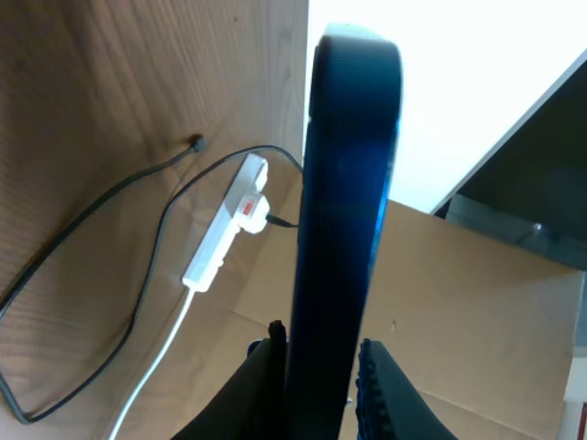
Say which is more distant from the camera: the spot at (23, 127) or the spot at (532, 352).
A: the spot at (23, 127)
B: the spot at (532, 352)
B
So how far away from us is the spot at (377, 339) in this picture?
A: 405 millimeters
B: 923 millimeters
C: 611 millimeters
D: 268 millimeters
B
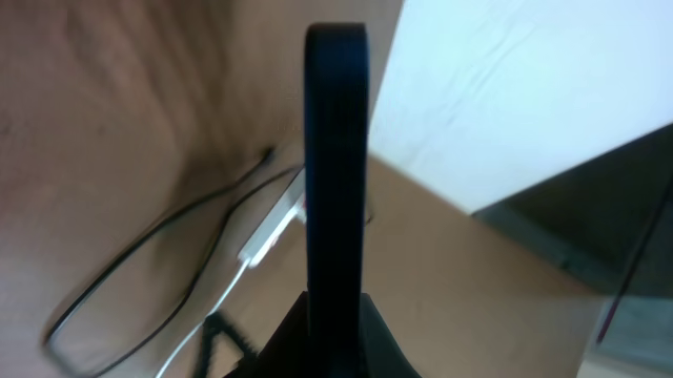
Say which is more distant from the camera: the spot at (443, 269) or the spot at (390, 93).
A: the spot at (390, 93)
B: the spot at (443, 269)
B
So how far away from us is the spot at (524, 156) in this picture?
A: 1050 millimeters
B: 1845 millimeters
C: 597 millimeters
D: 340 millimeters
C
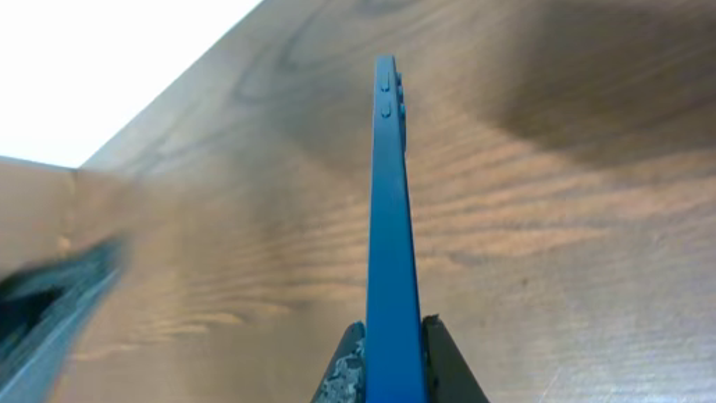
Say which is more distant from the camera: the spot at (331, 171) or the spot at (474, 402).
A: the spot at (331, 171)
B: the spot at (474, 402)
A
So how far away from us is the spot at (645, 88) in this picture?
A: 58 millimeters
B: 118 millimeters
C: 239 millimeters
C
